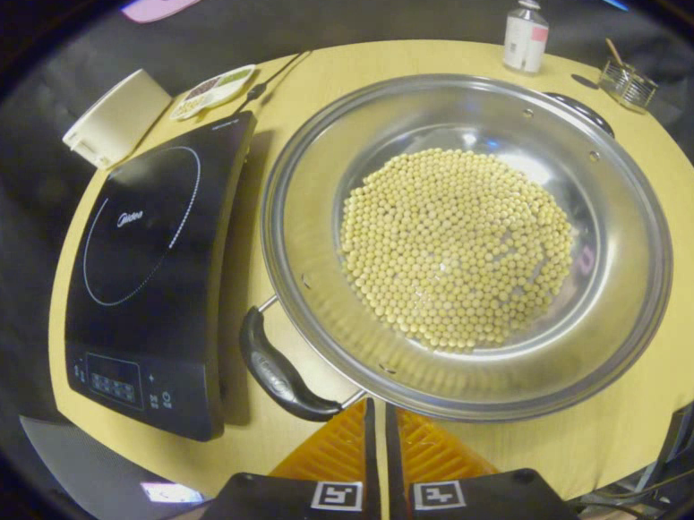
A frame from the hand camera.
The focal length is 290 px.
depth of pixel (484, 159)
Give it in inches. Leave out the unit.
8.9
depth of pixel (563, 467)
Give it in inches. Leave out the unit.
4.7
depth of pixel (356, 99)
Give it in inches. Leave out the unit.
8.1
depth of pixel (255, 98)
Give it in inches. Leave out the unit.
13.4
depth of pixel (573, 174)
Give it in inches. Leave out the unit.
7.1
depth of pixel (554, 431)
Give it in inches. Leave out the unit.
5.4
